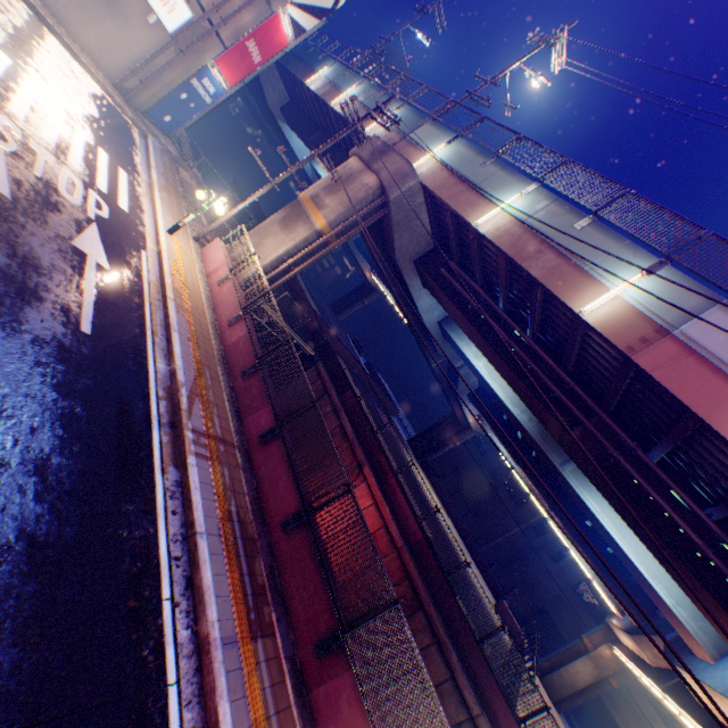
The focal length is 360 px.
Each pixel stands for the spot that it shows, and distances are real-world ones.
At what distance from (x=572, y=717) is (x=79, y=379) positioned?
50.5 m

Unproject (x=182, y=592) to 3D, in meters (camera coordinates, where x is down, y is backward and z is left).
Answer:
(3.53, -5.64, 2.81)

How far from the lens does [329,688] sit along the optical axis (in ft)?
20.7

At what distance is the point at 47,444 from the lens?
5.09m

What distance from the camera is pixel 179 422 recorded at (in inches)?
306

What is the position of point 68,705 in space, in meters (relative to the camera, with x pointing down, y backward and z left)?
(3.51, -3.74, 3.03)

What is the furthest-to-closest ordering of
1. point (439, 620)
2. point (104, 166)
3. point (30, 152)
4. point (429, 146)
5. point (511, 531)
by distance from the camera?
point (511, 531) > point (429, 146) > point (439, 620) > point (104, 166) > point (30, 152)

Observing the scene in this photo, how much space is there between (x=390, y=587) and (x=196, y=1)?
2528 centimetres

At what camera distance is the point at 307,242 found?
15789 millimetres

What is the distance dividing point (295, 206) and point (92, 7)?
1236 centimetres

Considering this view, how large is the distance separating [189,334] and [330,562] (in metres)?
6.99

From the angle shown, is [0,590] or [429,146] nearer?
[0,590]

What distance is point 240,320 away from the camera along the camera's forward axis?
12.0 meters

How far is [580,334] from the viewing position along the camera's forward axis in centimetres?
1092

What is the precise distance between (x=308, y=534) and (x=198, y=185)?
70.3ft

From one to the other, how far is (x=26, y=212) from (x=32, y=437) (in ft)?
17.6

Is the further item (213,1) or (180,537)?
(213,1)

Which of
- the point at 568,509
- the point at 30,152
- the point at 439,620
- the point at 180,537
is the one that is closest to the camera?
the point at 180,537

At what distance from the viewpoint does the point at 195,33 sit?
59.2 ft

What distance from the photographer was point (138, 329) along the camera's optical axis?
338 inches

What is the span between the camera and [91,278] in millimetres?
8117

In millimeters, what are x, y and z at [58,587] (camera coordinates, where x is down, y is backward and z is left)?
(2610, -4250, 3566)

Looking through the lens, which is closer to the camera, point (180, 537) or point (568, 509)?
point (180, 537)
